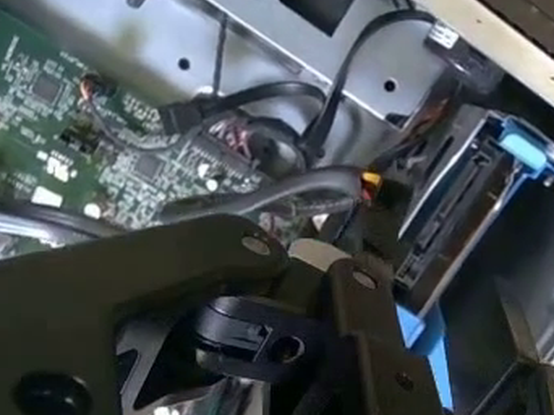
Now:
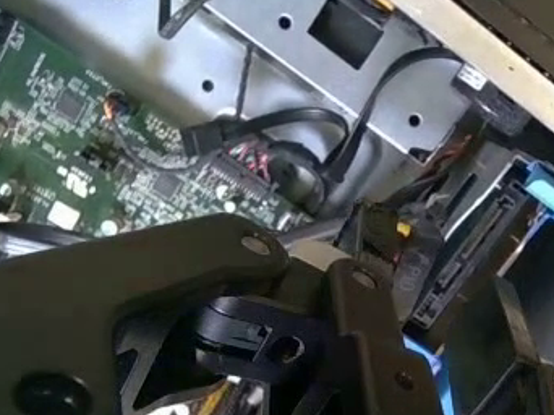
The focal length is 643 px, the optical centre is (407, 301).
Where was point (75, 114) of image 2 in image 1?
[52, 97]
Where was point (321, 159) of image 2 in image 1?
[300, 133]
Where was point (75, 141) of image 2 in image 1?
[54, 125]
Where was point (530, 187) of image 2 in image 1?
[504, 142]
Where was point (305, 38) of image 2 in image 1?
[276, 6]
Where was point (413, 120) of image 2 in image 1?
[389, 86]
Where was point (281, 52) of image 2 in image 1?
[253, 22]
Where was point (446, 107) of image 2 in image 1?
[420, 70]
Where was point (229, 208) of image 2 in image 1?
[211, 187]
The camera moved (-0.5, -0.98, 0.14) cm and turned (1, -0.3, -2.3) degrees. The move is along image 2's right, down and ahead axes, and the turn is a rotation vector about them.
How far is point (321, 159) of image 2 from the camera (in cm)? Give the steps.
In image 1: (300, 133)
Lens distortion: small
Without the rotation = (300, 133) rotated by (-1, 0.3, 2.3) degrees = (310, 141)
Parallax in y = 141 − 159 = -18 px
Pixels from centre = 141 − 301 = -160 px
Depth = (focal length × move down − pixels from centre × move ahead) ÷ parallax = (643 × (-0.98) − (-160) × 0.14) ÷ (-18) = (-630.14 − (-22.4)) ÷ (-18) = -607.74 ÷ (-18) = 33.8 cm
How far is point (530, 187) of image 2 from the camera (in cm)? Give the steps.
In image 1: (504, 142)
Lens distortion: small
Without the rotation = (504, 142) rotated by (-1, 0.3, 2.3) degrees = (513, 158)
Parallax in y = 158 − 187 = -29 px
Pixels from centre = 158 − 301 = -143 px
Depth = (focal length × move down − pixels from centre × move ahead) ÷ parallax = (643 × (-0.98) − (-143) × 0.14) ÷ (-29) = (-630.14 − (-20.02)) ÷ (-29) = -610.12 ÷ (-29) = 21.0 cm
